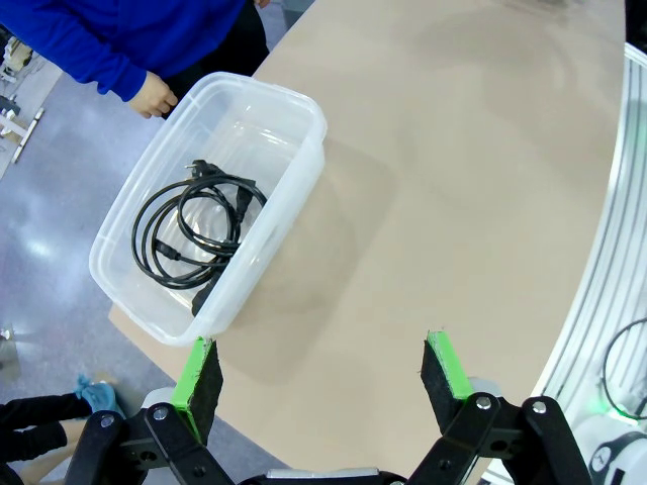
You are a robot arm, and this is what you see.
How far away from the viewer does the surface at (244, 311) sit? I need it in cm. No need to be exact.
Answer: 48 centimetres
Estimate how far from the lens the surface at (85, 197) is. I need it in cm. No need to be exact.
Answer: 182 centimetres
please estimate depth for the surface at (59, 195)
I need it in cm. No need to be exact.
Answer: 189 centimetres
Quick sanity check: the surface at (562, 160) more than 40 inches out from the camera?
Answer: no
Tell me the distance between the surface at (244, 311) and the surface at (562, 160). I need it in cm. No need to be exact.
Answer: 50 centimetres
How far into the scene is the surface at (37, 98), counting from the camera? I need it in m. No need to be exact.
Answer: 2.32 metres
